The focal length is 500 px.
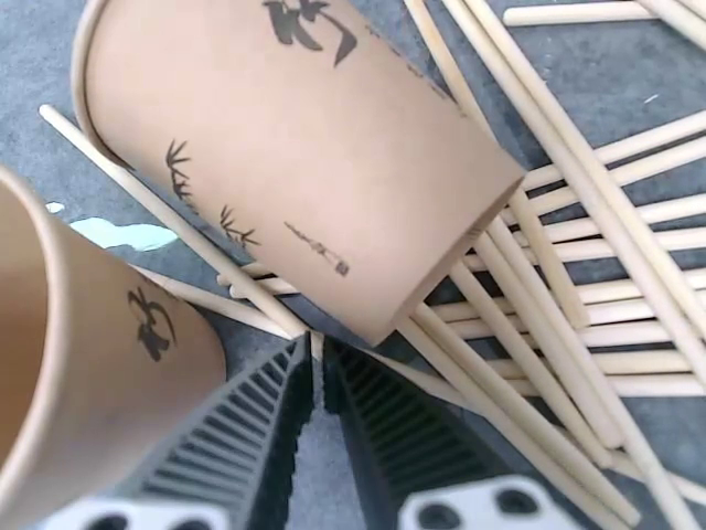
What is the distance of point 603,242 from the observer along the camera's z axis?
149 millimetres

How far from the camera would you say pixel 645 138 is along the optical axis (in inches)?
5.95

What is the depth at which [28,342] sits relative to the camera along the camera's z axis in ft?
0.530

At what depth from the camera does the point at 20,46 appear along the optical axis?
0.659 feet

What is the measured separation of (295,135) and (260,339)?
3.30 inches

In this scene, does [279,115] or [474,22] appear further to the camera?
[474,22]

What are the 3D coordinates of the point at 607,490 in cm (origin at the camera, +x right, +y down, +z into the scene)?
(6.9, 6.0, 13.4)

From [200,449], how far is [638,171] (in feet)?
0.465

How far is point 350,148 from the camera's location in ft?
0.339

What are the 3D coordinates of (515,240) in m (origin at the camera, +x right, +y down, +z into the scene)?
(0.050, -0.008, 0.150)

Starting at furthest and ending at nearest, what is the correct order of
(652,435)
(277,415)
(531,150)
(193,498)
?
(531,150) > (652,435) > (277,415) > (193,498)

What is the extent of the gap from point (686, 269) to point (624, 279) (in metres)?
0.020

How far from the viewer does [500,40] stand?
0.161 m

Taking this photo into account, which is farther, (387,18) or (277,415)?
(387,18)

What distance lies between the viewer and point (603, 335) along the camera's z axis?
0.479ft

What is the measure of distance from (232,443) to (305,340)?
4.2 cm

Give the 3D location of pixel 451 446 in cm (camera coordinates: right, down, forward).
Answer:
(1.8, 3.2, 8.9)

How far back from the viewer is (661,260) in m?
0.141

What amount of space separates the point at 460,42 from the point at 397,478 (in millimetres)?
148

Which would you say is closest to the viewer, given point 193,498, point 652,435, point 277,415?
point 193,498

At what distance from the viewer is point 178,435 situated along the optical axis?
9.1cm

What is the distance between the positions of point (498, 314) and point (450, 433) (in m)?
0.063

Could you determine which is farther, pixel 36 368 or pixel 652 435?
pixel 36 368
